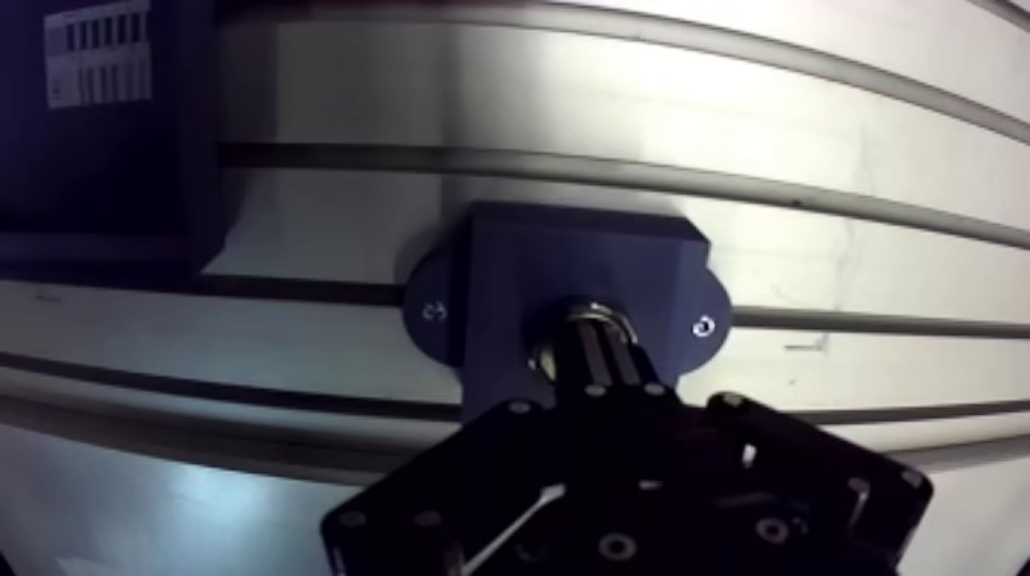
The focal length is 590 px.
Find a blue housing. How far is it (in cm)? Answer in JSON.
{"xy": [514, 261], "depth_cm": 17.9}
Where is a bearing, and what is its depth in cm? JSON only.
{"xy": [586, 311], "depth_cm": 17.9}
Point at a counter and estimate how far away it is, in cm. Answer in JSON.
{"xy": [859, 186], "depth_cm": 19.1}
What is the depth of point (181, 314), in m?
0.211
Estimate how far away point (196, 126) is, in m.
0.160
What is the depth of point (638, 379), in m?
0.148
